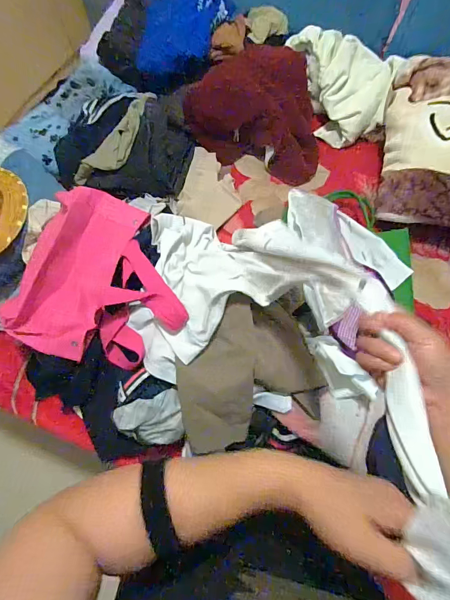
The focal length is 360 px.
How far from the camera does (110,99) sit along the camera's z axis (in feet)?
3.312

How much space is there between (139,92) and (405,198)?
2.631 ft

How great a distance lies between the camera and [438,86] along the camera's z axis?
889 mm

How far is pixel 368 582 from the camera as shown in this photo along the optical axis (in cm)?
25.7

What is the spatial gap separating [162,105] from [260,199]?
40.4 cm

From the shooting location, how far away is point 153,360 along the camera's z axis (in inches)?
25.98

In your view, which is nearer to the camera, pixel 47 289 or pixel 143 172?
pixel 47 289

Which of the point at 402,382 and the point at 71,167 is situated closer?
the point at 402,382

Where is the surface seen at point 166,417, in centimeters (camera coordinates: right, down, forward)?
(-10.9, 21.6, 67.1)

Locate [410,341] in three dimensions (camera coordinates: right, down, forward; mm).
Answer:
(168, 37, 336)

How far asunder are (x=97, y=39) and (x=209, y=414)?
1.230 meters

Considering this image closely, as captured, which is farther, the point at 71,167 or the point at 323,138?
the point at 323,138

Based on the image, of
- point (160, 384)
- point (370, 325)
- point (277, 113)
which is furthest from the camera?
point (277, 113)

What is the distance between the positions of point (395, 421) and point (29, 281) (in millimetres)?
649

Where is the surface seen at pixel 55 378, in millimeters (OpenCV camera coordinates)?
(-366, 167, 767)

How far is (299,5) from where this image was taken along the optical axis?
4.970 feet

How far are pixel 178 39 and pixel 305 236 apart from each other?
0.802 metres

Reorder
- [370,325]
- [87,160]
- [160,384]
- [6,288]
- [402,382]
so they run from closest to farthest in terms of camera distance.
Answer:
[402,382] → [370,325] → [160,384] → [6,288] → [87,160]

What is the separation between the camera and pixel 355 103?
3.447 feet

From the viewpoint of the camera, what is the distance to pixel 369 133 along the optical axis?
1049 millimetres

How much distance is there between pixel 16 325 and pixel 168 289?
0.301 meters

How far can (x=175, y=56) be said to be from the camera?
1.079 metres

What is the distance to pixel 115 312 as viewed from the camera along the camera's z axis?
2.291ft
